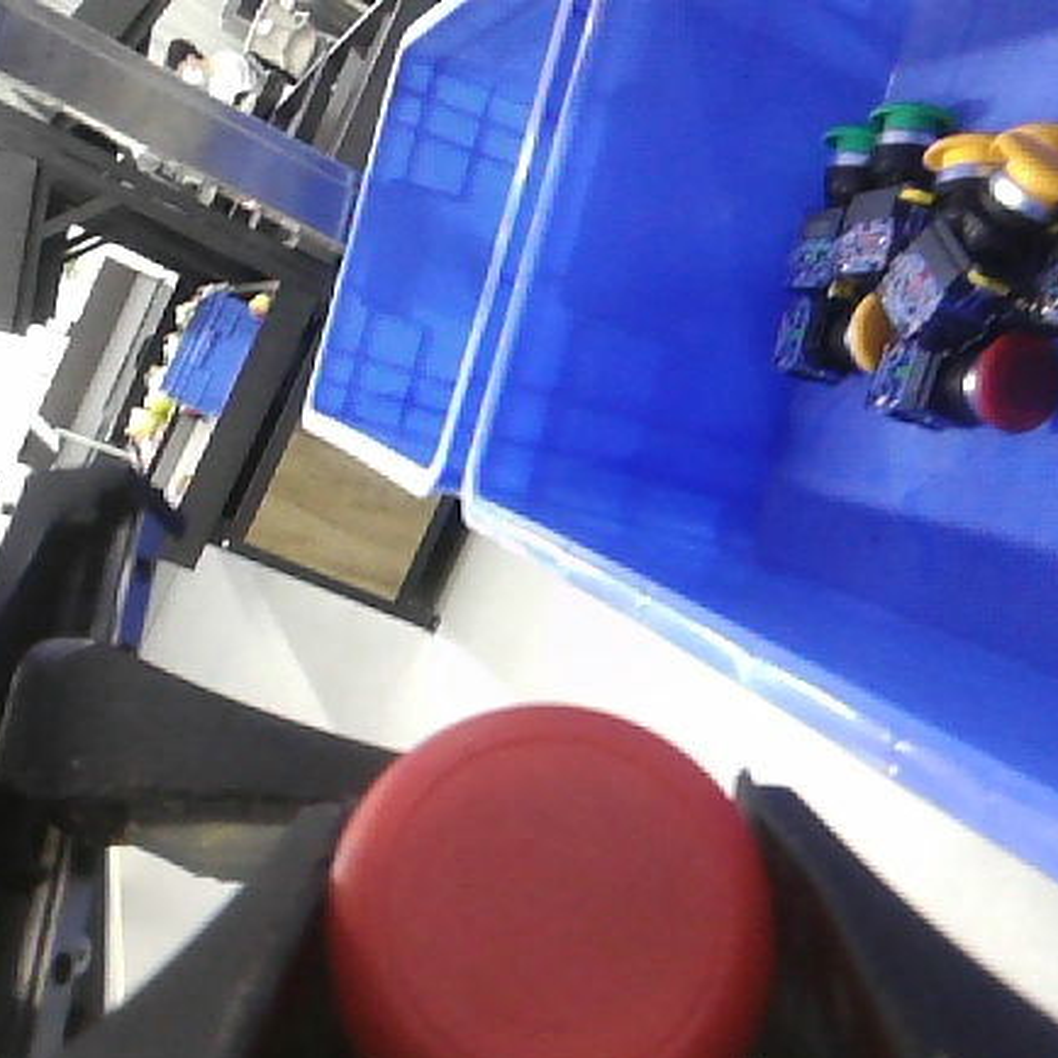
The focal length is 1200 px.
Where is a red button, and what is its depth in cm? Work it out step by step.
Position in the image: (552, 903)
Edges: (330, 934), (771, 934)
Apparent size = 771 - 330 = 441 px
True size: about 3.5 cm
Distance = focal length * true size / apparent size = 1200 * 3.5 / 441 = 9.5 cm
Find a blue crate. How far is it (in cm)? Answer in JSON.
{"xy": [481, 74], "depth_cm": 94.5}
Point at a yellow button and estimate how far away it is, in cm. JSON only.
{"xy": [1047, 171], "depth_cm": 42.7}
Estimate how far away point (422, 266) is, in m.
0.980
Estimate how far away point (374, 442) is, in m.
0.749
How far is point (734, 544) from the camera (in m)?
0.620
